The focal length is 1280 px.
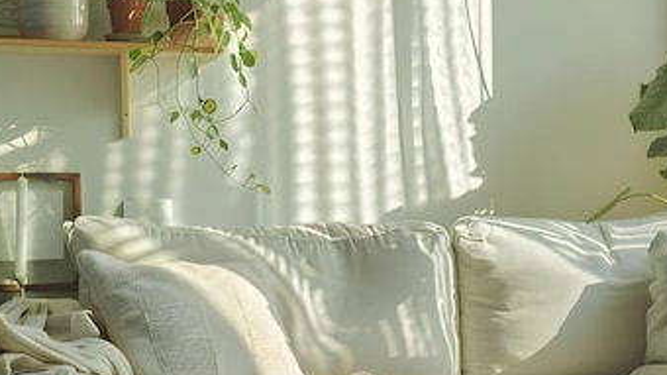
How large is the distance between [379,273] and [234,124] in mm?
690

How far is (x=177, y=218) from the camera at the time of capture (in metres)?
3.75

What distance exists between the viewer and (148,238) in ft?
11.0

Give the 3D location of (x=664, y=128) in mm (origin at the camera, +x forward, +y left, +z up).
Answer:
(3895, -1019, 183)

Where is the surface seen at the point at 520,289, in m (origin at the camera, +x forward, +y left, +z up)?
(3.52, -0.52, -0.28)

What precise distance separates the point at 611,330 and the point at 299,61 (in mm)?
1211

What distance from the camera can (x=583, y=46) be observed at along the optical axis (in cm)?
414

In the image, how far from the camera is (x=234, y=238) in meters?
3.41

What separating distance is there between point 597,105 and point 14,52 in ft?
6.00

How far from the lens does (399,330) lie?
337 centimetres

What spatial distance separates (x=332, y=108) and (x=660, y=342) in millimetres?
1212

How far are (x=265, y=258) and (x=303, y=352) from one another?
27 centimetres

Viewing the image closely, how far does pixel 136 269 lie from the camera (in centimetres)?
308

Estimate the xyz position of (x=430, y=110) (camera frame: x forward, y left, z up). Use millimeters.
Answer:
(3963, -302, 237)

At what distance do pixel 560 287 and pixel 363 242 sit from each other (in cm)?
56

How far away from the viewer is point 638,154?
422 centimetres

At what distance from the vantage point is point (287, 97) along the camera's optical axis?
3.82 meters

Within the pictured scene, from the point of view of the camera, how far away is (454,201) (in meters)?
3.98
